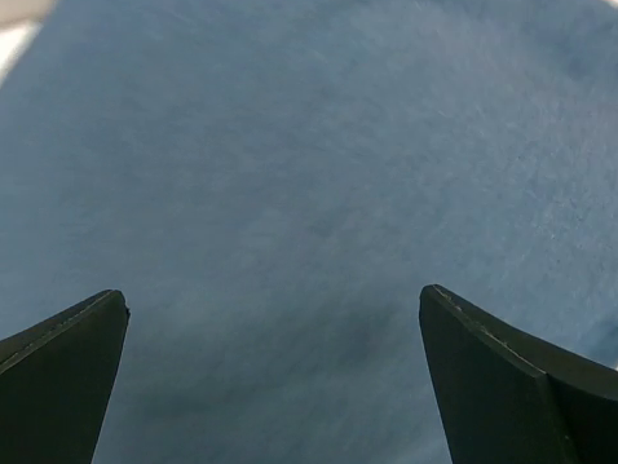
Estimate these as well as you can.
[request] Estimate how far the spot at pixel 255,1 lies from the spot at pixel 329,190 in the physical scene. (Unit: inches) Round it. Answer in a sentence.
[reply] The spot at pixel 329,190 and the spot at pixel 255,1 are 5 in apart.
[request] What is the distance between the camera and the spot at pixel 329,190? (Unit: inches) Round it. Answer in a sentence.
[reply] Looking through the camera, the spot at pixel 329,190 is about 11 in away.
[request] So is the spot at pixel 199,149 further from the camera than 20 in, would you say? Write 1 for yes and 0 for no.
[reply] 0
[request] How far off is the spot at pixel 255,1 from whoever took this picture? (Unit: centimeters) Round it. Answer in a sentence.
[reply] Relative to the camera, the spot at pixel 255,1 sits at a depth of 29 cm.
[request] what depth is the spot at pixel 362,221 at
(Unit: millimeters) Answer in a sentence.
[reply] The spot at pixel 362,221 is at a depth of 285 mm.
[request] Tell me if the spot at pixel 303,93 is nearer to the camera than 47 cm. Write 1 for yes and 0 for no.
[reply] 1
